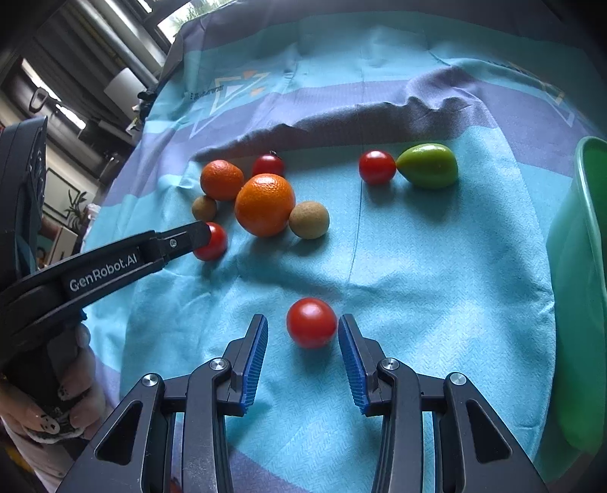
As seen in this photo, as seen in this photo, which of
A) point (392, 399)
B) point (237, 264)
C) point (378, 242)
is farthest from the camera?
point (237, 264)

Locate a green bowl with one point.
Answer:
(585,159)

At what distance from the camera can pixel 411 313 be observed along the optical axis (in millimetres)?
122

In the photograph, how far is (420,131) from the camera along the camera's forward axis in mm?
149

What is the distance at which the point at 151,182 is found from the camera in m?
0.306

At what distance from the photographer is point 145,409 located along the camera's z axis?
49 mm

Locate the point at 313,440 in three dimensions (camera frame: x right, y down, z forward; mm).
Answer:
(6, 97, 99)

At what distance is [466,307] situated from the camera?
10.8 cm

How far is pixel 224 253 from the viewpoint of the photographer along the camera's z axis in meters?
0.184

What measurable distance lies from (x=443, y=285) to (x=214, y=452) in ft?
0.445

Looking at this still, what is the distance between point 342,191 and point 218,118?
0.913 ft

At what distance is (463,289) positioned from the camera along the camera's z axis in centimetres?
11.4

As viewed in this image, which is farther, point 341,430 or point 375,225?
point 375,225

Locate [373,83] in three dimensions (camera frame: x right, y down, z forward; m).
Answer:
(0.090, -0.223, 0.224)

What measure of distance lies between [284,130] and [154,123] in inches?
15.87

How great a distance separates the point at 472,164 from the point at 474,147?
1.5cm

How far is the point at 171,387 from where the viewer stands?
0.218 feet

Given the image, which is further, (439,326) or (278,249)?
(278,249)
